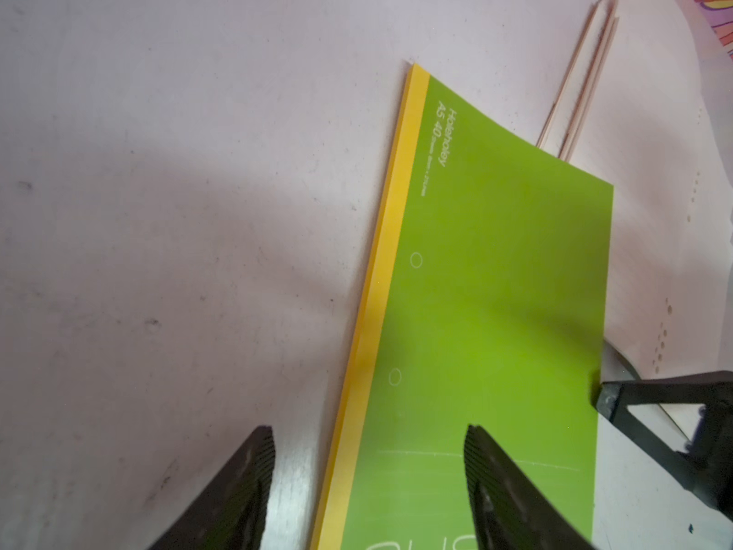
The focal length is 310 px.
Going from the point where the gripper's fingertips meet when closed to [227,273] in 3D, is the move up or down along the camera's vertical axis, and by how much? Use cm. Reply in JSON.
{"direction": "up", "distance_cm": 5.0}

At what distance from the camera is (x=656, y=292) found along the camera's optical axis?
249 mm

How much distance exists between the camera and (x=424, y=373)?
136 mm

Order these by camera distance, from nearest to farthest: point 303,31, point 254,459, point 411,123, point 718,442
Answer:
point 254,459
point 303,31
point 411,123
point 718,442

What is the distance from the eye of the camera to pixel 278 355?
0.109m

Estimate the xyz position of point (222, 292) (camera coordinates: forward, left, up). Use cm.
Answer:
(10.1, 4.7, -0.5)

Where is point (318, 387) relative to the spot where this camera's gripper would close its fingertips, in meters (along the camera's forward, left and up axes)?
(0.019, 0.018, 0.010)

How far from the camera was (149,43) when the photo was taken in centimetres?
9.3

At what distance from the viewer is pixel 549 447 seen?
170mm

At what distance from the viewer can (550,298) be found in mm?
176

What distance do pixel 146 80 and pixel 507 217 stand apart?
0.527ft

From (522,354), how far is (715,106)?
468mm

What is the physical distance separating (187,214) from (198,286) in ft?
0.071

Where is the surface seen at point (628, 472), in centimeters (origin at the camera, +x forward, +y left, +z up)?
(22.4, -19.0, -13.4)

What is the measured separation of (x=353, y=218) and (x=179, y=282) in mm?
65

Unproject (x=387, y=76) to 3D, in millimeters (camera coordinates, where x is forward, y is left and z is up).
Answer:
(136, -9, 83)

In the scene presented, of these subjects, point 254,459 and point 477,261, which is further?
point 477,261

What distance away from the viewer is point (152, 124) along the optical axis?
9.3 centimetres

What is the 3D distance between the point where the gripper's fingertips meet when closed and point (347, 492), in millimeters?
36

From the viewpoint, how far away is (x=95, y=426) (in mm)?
84

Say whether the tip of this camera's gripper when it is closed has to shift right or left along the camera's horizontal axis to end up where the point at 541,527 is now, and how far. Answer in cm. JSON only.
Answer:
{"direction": "right", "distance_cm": 3.4}

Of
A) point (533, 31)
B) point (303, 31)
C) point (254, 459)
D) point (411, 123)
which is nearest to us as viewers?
point (254, 459)

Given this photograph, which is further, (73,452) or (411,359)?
(411,359)

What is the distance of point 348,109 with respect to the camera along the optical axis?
0.126 m

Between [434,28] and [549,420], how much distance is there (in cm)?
20.3

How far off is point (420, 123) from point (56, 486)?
16.8cm
